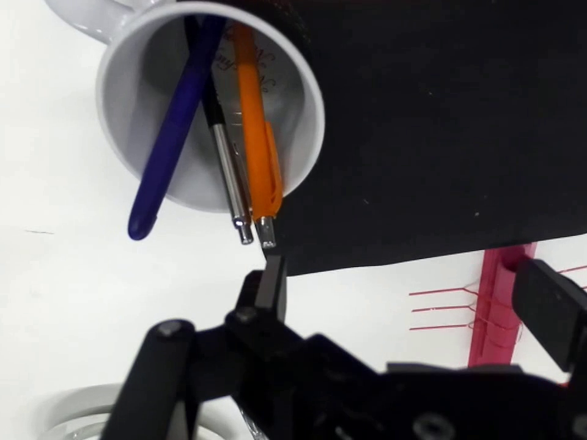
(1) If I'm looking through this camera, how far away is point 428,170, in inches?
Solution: 11.6 inches
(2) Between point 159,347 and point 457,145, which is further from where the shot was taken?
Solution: Point 457,145
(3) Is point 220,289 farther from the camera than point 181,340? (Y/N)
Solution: Y
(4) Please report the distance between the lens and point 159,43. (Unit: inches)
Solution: 8.0 inches
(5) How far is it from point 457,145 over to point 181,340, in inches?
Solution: 9.5 inches
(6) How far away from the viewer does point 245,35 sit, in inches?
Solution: 7.9 inches
